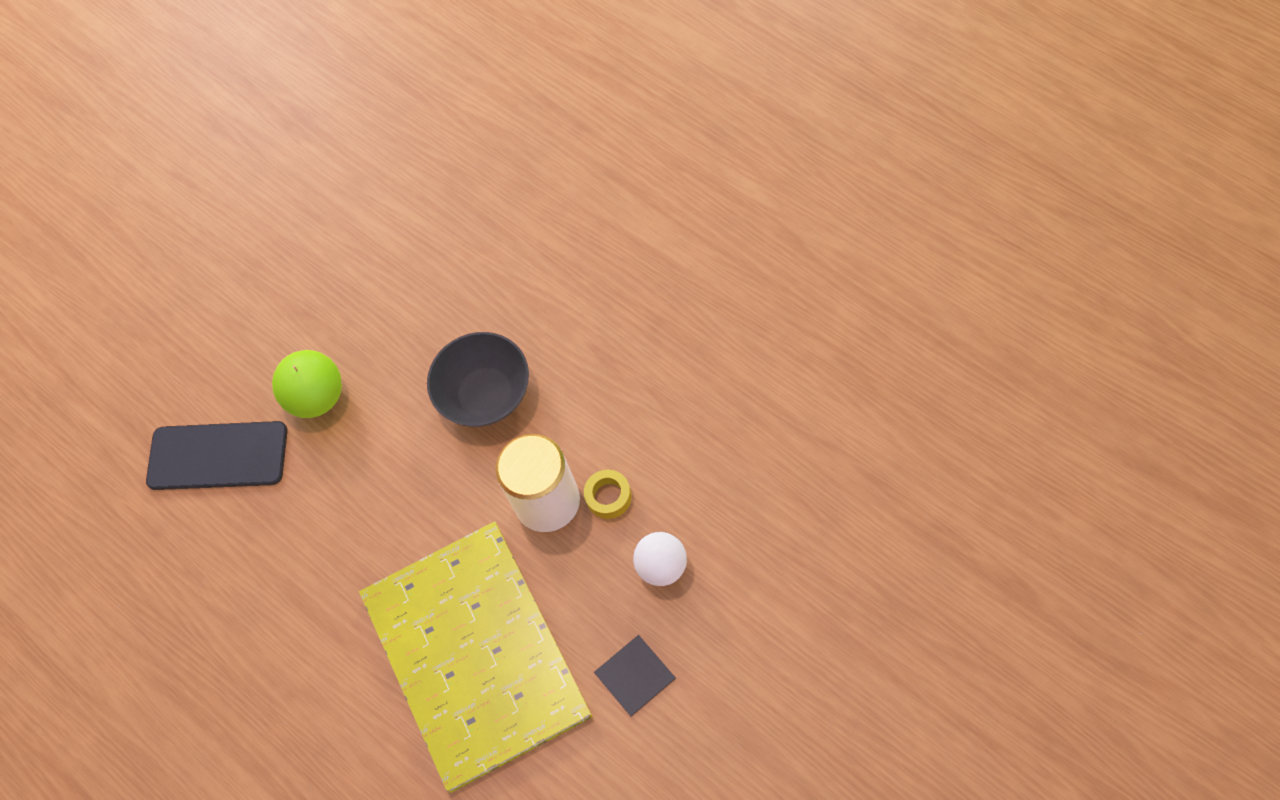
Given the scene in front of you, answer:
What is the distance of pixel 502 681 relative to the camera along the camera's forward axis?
1.571m

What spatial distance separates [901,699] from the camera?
1529 mm

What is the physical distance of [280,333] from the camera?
1795mm

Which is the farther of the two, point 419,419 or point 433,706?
point 419,419

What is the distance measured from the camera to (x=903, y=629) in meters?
1.559

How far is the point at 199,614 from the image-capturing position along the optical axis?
165.7cm

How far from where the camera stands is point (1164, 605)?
60.53 inches

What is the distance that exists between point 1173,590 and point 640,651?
0.554 metres

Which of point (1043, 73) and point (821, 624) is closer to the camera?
point (821, 624)

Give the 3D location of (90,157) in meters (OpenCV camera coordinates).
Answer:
(-0.711, -0.314, 1.939)

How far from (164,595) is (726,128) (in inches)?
33.86

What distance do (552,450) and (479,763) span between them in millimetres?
330

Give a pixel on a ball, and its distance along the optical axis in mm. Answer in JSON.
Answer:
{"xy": [660, 559], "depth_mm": 1563}

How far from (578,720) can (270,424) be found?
51.1cm

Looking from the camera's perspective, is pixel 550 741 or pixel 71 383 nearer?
pixel 550 741

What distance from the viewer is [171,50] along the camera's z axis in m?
1.997

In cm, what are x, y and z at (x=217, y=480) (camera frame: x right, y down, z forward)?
(-48.3, 9.2, 171.4)

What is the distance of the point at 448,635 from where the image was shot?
5.246ft
